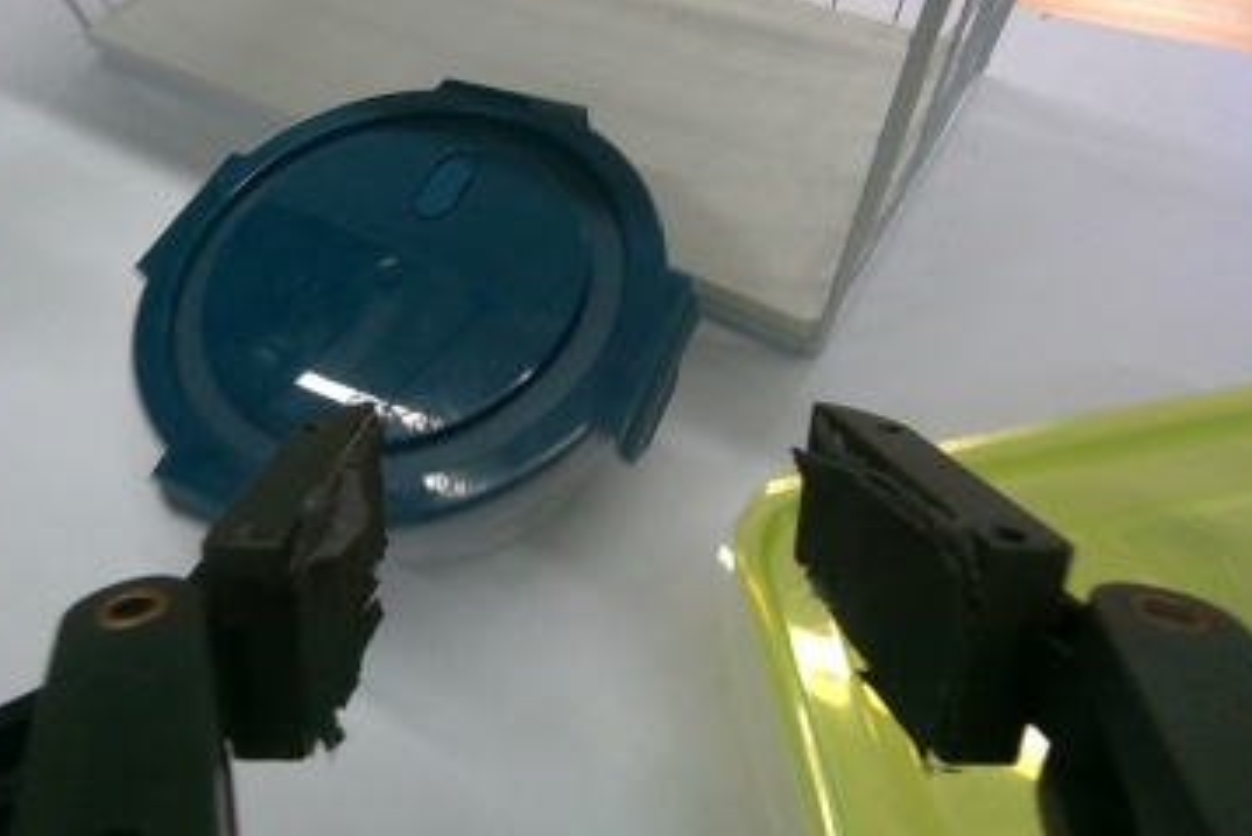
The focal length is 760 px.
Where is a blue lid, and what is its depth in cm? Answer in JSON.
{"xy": [417, 295], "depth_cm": 19.6}
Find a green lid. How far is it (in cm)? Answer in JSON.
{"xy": [1183, 470], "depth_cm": 21.0}
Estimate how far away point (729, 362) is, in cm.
25.7
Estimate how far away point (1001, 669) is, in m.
0.071
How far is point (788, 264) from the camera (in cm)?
25.5
